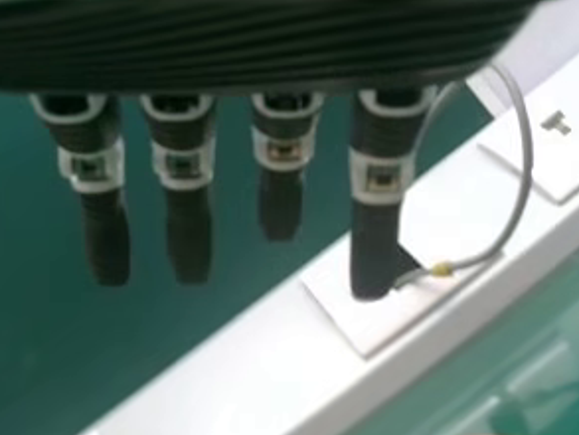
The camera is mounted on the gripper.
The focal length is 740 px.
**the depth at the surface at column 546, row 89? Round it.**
Around 51 cm.

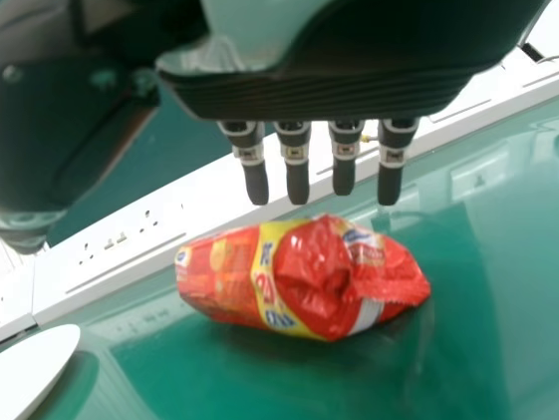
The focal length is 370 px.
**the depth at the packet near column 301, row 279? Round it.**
Around 13 cm.

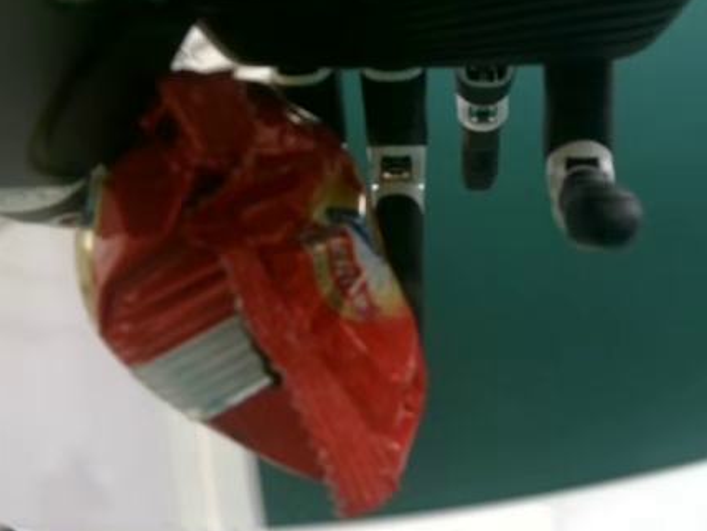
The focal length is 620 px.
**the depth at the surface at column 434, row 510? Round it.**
Around 47 cm.

